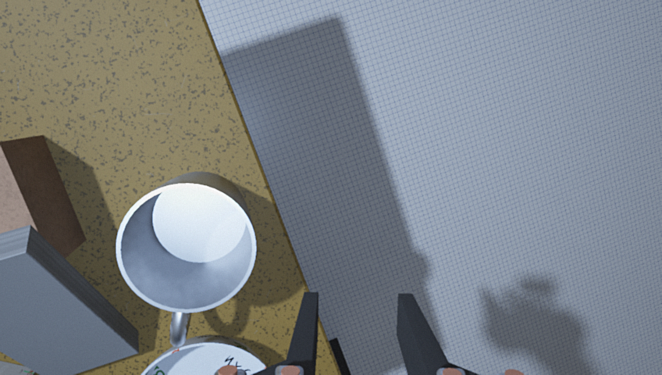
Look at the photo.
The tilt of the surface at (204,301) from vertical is 2°.
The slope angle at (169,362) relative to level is 0°.
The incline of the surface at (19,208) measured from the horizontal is 0°.
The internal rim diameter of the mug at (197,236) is 3 inches.
